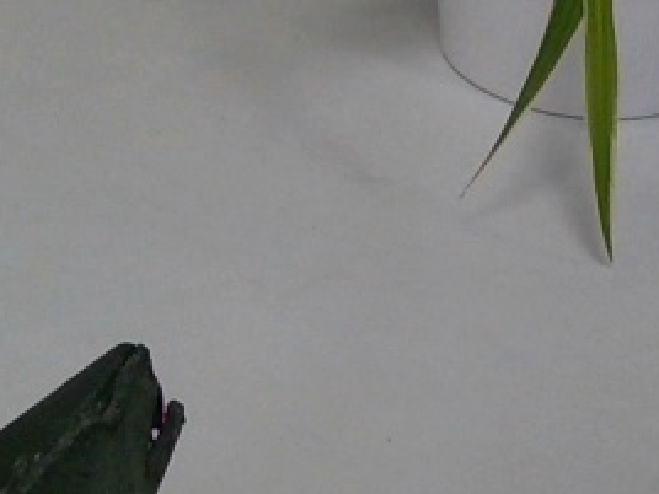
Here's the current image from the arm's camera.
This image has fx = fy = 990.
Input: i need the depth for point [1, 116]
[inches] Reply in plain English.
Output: Point [1, 116] is at a depth of 17.3 in.
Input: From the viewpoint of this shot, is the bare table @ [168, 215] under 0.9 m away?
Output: yes
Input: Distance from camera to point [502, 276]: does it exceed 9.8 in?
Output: yes
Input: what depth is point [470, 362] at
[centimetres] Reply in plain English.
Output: The distance from the camera to point [470, 362] is 30.7 cm.
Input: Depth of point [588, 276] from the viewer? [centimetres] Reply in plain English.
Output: The distance from the camera to point [588, 276] is 33.9 cm.
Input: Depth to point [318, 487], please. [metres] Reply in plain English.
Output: The z-distance from the camera to point [318, 487] is 0.269 m.
